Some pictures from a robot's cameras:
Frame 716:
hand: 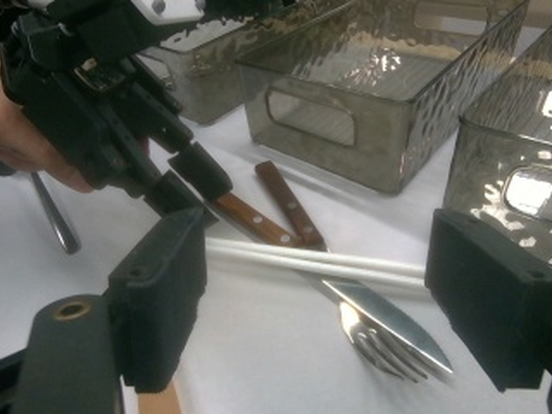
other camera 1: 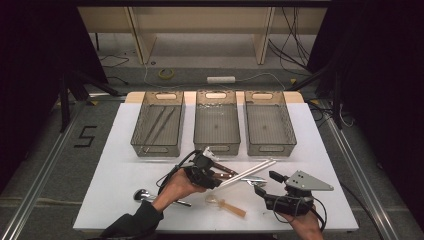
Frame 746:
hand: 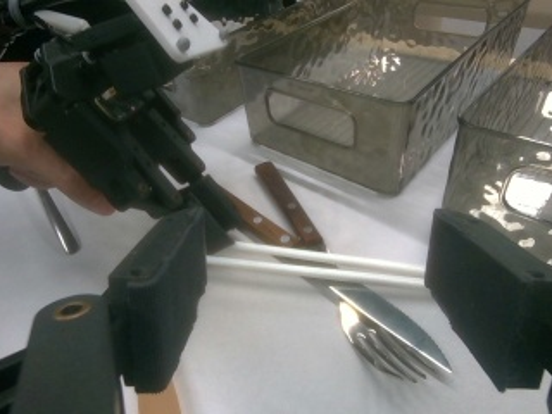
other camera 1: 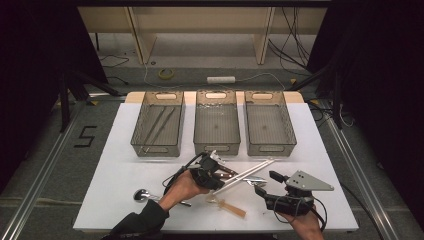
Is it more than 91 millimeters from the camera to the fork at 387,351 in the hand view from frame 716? yes
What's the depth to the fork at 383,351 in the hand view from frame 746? around 185 millimeters
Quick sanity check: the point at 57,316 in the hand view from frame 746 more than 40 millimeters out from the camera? yes
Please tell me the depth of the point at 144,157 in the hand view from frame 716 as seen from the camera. around 202 millimeters
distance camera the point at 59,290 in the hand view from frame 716 around 246 millimeters
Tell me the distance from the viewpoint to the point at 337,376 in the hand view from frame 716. around 185 millimeters
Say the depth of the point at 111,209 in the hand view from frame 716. around 302 millimeters
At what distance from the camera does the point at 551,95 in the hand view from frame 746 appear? around 356 millimeters
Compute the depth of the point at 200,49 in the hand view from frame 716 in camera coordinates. around 340 millimeters
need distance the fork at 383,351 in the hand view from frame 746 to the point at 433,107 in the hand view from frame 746 around 169 millimeters
